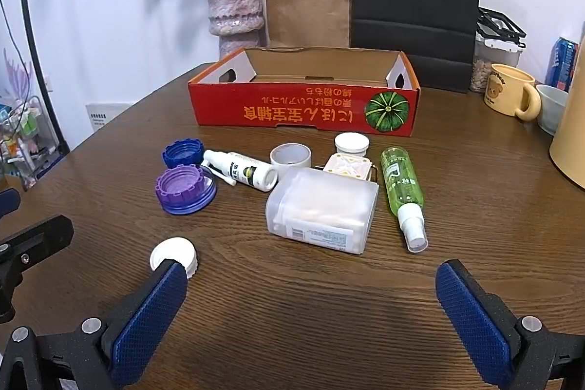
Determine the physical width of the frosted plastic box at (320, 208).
Close to 84 millimeters.

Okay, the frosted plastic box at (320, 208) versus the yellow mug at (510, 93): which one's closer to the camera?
It looks like the frosted plastic box is nearer.

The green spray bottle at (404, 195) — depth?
It's roughly 258 millimeters from the lens.

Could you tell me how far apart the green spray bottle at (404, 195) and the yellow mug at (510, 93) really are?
About 367 millimeters.

